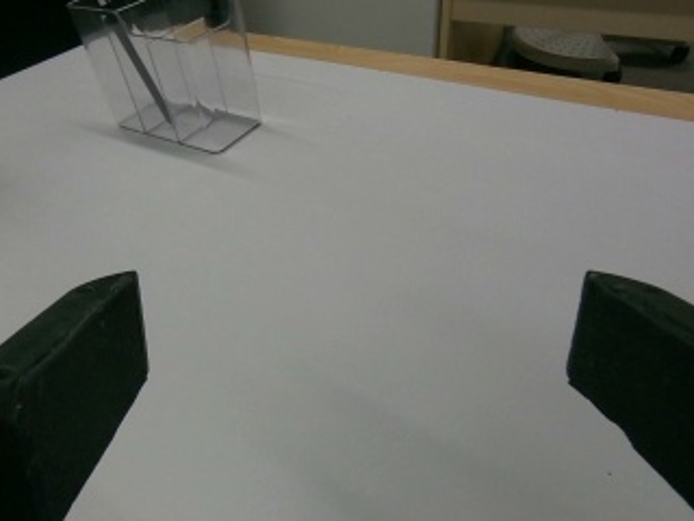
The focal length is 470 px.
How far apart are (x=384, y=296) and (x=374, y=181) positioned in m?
0.105

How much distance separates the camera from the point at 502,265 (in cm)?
25.9

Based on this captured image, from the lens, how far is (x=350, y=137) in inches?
14.43

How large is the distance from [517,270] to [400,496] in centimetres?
13.5

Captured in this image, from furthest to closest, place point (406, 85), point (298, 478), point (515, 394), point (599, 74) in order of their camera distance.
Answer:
point (599, 74) → point (406, 85) → point (515, 394) → point (298, 478)

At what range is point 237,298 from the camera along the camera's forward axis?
24.9 cm

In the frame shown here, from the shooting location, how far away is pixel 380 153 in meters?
0.348

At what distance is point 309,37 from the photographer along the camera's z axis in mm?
1623

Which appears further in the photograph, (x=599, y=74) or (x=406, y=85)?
(x=599, y=74)

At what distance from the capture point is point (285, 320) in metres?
0.237

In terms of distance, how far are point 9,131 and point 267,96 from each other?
0.243 meters

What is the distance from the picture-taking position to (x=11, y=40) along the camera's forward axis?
780 mm

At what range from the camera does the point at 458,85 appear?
0.420 metres

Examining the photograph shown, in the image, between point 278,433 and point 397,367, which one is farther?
point 397,367

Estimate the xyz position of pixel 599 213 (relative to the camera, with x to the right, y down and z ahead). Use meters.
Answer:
(0.148, -0.027, 0.286)

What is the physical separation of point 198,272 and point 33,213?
149 millimetres

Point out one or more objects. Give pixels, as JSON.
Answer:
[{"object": "clear box", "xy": [170, 77]}]

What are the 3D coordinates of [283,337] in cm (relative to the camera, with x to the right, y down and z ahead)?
(-3.2, 3.8, 22.9)
